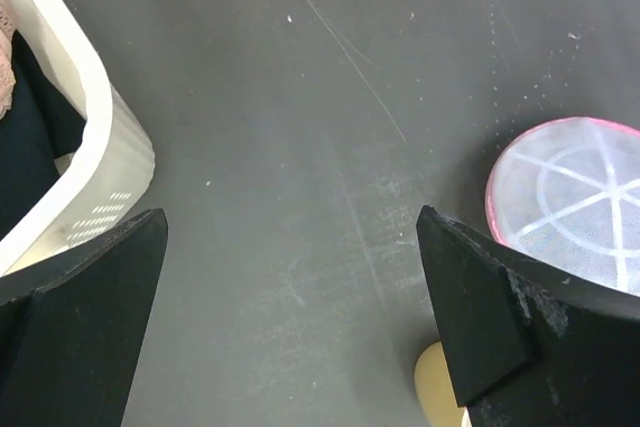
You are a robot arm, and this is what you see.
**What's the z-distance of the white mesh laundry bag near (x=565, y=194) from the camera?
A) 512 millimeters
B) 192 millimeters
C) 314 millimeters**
C

